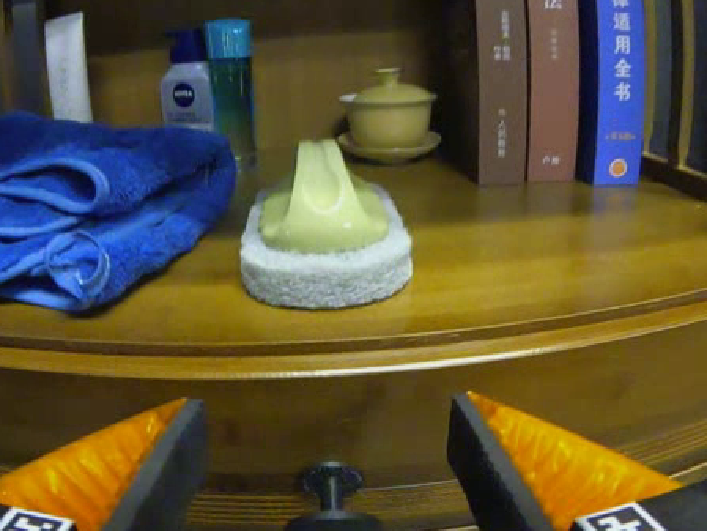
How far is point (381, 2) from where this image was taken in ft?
1.436

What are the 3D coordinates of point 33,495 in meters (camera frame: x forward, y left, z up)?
(0.084, 0.066, -0.059)

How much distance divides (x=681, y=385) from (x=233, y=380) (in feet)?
0.602

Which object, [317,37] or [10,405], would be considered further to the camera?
[317,37]

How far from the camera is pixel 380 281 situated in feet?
0.672

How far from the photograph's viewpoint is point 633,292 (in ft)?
0.653

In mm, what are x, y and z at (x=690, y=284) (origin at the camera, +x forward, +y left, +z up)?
(199, -153, -15)

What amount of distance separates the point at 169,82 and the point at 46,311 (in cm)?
30.6

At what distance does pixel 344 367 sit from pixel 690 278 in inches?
6.50

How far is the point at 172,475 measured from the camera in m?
0.111

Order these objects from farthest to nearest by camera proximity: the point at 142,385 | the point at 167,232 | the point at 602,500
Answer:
the point at 167,232 > the point at 142,385 > the point at 602,500

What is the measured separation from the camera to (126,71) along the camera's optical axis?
1.471 ft

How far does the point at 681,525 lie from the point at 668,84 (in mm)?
375

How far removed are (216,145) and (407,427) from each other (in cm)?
22.8

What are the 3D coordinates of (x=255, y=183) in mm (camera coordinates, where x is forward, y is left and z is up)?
(383, 74, 71)

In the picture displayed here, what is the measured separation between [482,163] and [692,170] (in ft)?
0.529

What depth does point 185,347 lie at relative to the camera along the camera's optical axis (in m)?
0.180

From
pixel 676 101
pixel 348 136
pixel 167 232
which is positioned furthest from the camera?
pixel 348 136

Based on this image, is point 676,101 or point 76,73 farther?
point 76,73

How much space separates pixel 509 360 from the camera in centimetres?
17.2

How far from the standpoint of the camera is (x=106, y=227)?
0.217m

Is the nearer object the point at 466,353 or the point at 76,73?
the point at 466,353

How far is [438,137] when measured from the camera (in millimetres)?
433
